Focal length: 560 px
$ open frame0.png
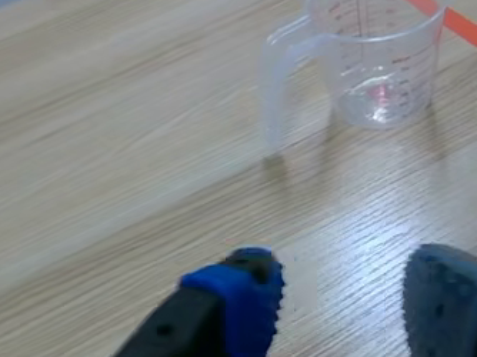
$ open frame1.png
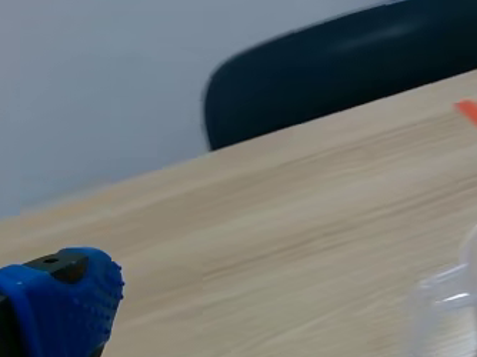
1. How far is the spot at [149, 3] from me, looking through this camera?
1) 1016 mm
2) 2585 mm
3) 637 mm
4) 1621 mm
1) 1016 mm
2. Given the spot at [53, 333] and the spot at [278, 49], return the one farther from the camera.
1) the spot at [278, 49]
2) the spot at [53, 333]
1) the spot at [278, 49]
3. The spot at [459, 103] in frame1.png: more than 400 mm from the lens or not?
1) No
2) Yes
2) Yes
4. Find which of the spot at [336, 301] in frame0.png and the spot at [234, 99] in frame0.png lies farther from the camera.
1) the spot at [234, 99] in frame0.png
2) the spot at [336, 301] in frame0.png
1) the spot at [234, 99] in frame0.png
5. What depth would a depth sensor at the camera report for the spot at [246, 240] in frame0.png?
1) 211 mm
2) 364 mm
2) 364 mm
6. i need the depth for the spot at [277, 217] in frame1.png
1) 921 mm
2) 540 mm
2) 540 mm
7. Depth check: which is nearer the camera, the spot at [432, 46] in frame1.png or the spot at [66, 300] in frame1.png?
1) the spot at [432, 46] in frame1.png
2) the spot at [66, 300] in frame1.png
2) the spot at [66, 300] in frame1.png
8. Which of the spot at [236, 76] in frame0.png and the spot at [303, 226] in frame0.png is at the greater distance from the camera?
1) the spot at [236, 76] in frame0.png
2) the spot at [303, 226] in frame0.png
1) the spot at [236, 76] in frame0.png
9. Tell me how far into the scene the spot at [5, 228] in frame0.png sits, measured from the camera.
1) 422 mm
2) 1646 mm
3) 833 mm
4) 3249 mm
1) 422 mm
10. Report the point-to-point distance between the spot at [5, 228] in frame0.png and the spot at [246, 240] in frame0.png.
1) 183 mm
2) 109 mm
1) 183 mm
